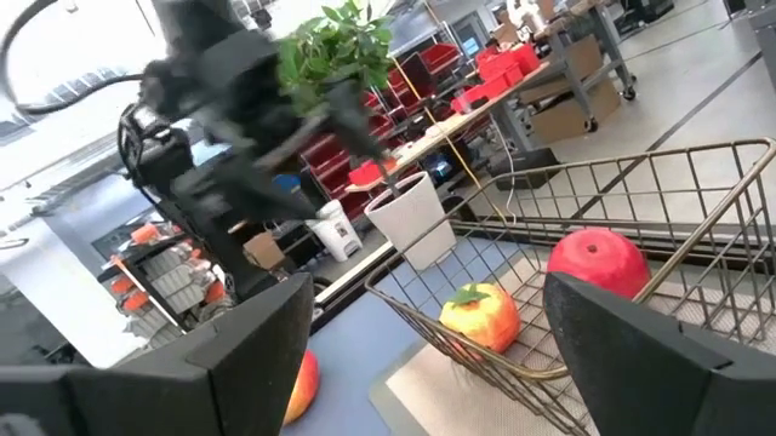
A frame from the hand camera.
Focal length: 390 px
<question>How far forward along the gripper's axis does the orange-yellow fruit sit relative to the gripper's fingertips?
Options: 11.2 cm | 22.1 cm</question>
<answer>22.1 cm</answer>
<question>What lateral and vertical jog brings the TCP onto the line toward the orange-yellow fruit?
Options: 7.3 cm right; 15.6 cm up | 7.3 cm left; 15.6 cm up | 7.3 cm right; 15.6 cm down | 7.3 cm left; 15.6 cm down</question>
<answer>7.3 cm right; 15.6 cm down</answer>
